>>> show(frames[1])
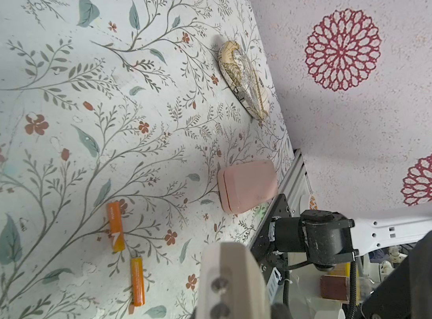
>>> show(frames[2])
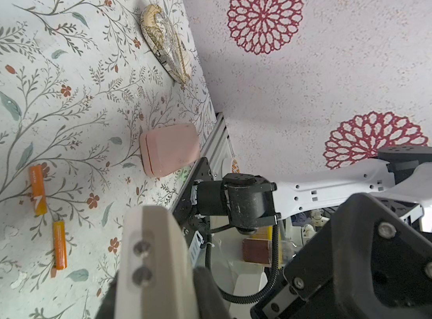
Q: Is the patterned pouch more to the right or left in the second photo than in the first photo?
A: left
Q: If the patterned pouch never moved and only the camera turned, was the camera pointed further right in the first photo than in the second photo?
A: no
